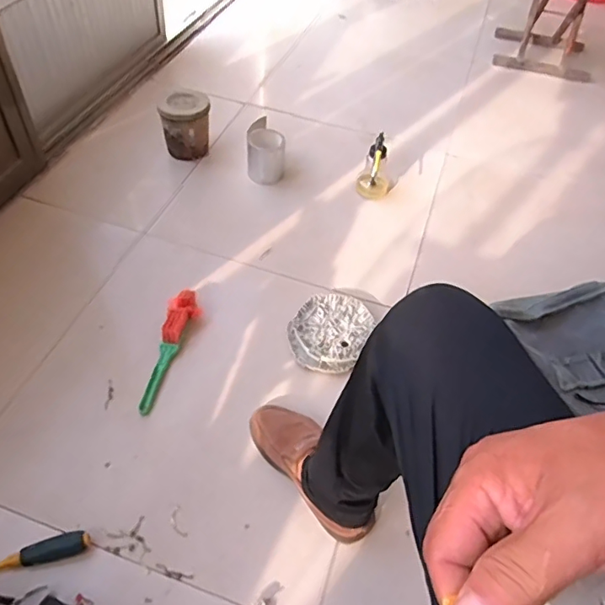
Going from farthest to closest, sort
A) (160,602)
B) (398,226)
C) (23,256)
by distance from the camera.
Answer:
(398,226) > (23,256) > (160,602)

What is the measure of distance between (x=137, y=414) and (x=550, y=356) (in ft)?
2.46

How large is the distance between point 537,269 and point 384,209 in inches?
14.94

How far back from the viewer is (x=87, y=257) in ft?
3.54

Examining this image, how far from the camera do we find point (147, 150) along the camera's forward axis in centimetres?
128.8

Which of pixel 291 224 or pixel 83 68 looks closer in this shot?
pixel 291 224

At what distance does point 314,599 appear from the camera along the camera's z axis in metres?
0.73

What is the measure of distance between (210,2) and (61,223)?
52.69 inches

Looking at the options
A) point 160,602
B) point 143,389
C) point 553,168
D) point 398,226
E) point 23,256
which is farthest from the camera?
point 553,168

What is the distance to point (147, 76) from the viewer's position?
155.9 centimetres

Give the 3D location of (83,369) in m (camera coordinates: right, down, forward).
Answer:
(-0.389, 0.119, 0.917)

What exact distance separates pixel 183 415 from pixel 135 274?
326mm

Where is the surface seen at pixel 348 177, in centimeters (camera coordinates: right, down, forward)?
(11.5, -31.3, 129.1)

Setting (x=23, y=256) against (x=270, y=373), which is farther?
(x=23, y=256)

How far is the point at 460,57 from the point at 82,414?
1735mm

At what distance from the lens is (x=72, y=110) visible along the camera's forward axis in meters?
1.33

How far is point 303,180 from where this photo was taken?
1283 mm

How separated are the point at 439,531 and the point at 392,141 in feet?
4.82

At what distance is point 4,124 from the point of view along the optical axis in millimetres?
1073

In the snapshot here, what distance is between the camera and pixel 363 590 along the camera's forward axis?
74.0 centimetres

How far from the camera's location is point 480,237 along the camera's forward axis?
1265 mm

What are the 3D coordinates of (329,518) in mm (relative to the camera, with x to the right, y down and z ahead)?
(39, 317, 757)

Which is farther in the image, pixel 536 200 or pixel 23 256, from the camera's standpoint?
pixel 536 200
